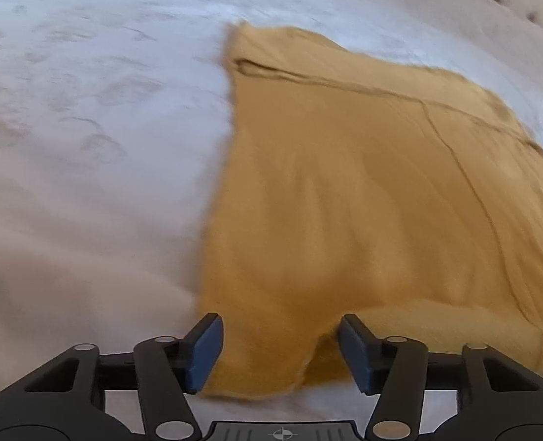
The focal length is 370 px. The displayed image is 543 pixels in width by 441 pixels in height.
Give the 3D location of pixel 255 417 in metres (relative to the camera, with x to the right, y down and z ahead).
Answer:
(-0.007, 0.085, 0.143)

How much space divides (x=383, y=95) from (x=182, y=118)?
0.727 feet

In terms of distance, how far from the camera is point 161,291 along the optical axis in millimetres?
178

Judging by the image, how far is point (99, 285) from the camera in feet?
0.563

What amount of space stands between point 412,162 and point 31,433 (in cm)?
30.5

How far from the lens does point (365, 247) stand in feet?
0.713

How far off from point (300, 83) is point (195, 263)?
0.806ft

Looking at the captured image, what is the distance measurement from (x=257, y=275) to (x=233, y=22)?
427mm

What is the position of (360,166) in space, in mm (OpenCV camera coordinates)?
(68, -41, 273)

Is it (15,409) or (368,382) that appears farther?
(368,382)

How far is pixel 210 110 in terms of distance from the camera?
0.981ft

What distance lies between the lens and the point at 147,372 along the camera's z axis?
8.1cm

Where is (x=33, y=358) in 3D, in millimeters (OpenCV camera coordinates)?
(-113, 63, 137)

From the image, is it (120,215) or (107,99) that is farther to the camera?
(107,99)

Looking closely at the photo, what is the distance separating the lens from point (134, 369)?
0.289 feet

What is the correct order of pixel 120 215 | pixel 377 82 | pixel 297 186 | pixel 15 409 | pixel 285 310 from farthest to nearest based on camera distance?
pixel 377 82 > pixel 297 186 > pixel 120 215 > pixel 285 310 > pixel 15 409

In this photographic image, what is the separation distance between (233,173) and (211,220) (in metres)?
0.045

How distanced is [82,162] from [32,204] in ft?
0.159

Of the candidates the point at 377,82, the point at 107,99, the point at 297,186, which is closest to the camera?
the point at 297,186

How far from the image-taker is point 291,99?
33.3cm

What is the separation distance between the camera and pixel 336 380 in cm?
16.0

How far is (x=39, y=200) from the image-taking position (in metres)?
0.203

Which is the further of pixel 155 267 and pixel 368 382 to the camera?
pixel 155 267
